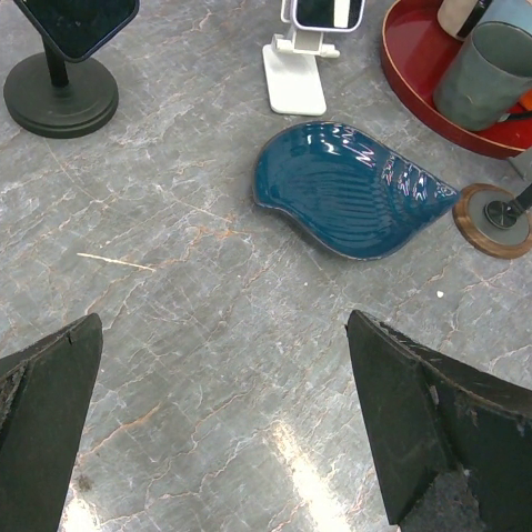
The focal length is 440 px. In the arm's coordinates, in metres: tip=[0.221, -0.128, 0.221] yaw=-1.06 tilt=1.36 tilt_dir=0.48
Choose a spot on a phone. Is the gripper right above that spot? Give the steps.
Phone: at (320, 16)
Spot straight below the gripper: (189, 418)
Offset right in the image ≈ 0.113 m
Offset up in the image ≈ 0.378 m
Image right, in the arm's axes = (cos(yaw), sin(yaw)) = (cos(-1.06), sin(-1.06)) = (0.489, -0.872)
Image up, in the arm's axes = (-sin(yaw), cos(yaw)) = (0.872, 0.489)
Move = offset right × image right + offset up × image up = 0.113 × (0.489, -0.872) + 0.378 × (0.872, 0.489) = (0.385, 0.086) m
Target = tip + move = (0.221, -0.128) + (0.385, 0.086) = (0.606, -0.042) m
Distance to move = √(0.385² + 0.086²) = 0.394 m
Lined up (within 0.02 m)? 0.394 ≥ 0.02, so no
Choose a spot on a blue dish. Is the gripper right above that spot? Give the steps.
Blue dish: at (354, 193)
Spot straight below the gripper: (189, 418)
Offset right in the image ≈ 0.161 m
Offset up in the image ≈ 0.222 m
Image right, in the arm's axes = (cos(yaw), sin(yaw)) = (cos(-1.06), sin(-1.06)) = (0.489, -0.872)
Image up, in the arm's axes = (-sin(yaw), cos(yaw)) = (0.872, 0.489)
Move = offset right × image right + offset up × image up = 0.161 × (0.489, -0.872) + 0.222 × (0.872, 0.489) = (0.272, -0.032) m
Target = tip + move = (0.221, -0.128) + (0.272, -0.032) = (0.493, -0.160) m
Distance to move = √(0.272² + (-0.032)²) = 0.274 m
Lined up (within 0.02 m)? 0.274 ≥ 0.02, so no
